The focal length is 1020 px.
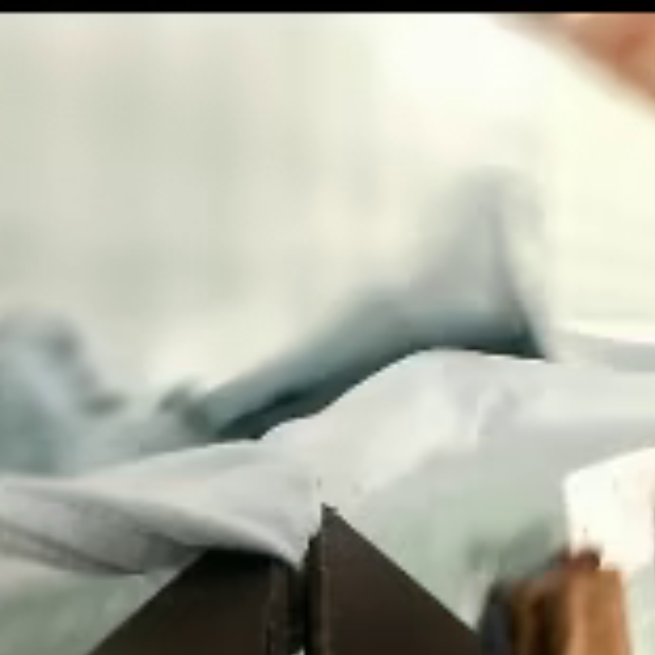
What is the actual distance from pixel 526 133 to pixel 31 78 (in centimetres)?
50.6

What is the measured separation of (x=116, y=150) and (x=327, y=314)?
0.177 m

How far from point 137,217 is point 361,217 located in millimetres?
198

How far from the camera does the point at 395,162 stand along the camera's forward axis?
2.342 feet

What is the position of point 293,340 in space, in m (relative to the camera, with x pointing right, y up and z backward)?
(-0.020, -0.008, -0.597)

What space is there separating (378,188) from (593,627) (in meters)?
0.399

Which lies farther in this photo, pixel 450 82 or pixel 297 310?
pixel 450 82

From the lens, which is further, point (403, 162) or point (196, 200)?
point (403, 162)

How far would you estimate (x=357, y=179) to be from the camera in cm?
67.6

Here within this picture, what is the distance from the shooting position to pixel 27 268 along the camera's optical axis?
45.6 cm

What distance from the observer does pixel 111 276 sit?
495 mm

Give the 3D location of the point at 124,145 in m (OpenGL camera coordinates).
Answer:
(-0.102, 0.091, -0.515)

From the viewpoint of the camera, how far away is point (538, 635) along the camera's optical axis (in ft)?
2.595

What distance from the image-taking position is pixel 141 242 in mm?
515

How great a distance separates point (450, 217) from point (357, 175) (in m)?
0.113

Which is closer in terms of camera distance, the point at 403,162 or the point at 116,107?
the point at 116,107

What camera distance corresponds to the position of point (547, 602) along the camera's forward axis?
794 mm

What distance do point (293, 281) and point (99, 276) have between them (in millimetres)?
150

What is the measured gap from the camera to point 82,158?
1.614 ft

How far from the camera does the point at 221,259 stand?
0.562 metres

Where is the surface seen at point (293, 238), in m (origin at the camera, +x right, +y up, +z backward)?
(-0.020, 0.053, -0.614)
